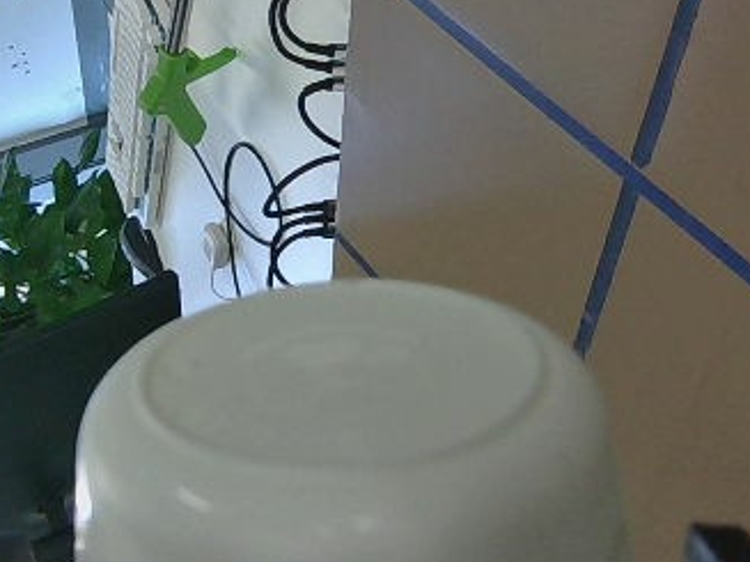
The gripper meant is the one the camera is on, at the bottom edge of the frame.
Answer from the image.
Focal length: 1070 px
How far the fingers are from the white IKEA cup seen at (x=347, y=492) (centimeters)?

Approximately 5.0 cm

